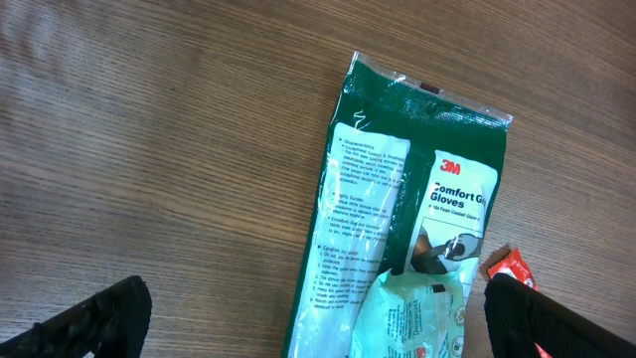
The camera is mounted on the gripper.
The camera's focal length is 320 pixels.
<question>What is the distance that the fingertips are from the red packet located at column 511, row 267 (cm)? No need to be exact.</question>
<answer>22 centimeters.</answer>
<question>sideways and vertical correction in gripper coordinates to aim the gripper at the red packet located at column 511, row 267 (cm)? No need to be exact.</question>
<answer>15 centimeters right / 10 centimeters down.</answer>
